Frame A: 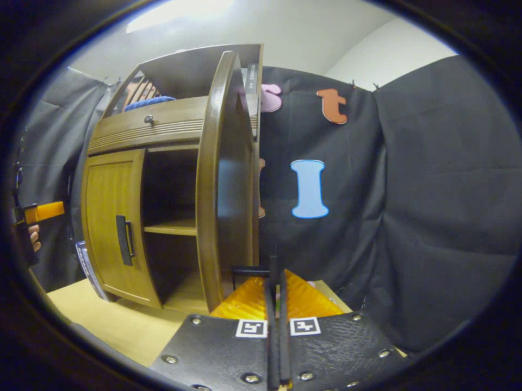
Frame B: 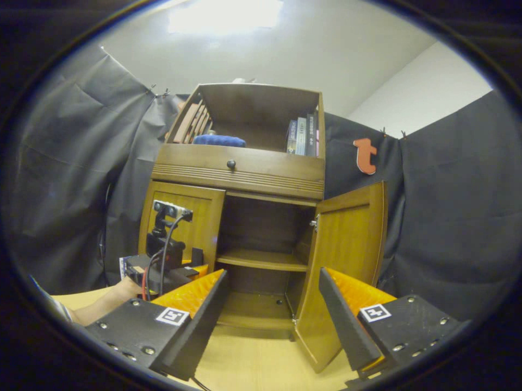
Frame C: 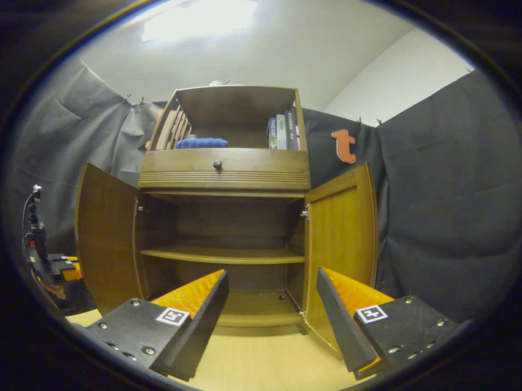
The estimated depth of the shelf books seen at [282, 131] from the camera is seventy centimetres.
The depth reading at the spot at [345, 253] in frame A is seventy-nine centimetres.
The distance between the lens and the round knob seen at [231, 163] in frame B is forty-eight centimetres.
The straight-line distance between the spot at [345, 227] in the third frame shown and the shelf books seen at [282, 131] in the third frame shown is fifty-six centimetres.
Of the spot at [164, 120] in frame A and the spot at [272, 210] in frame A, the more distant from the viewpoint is the spot at [272, 210] in frame A.
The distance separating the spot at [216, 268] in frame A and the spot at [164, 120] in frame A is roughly forty-four centimetres.
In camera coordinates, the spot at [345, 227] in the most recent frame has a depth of twenty-nine centimetres.
